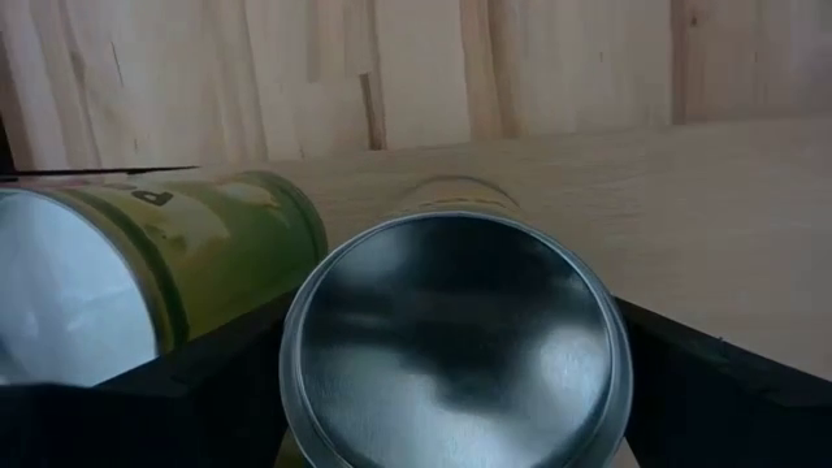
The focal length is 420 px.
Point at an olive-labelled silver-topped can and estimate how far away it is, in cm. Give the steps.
Location: (455, 351)
Endpoints: (286, 322), (622, 322)
Apparent span = 622 − 286 = 336 px
True span ≈ 6.3 cm
Depth = focal length × true span / apparent span = 420 × 6.3 / 336 = 7.9 cm
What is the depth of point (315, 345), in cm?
8.0
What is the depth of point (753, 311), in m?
0.160
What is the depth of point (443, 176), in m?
0.175
